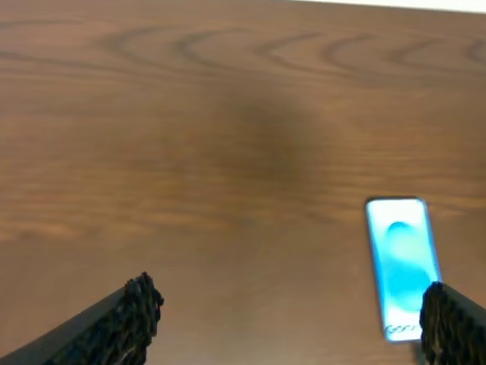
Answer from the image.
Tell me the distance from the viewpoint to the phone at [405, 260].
40.0 cm.
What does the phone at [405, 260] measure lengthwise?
Maybe 15.9 cm.
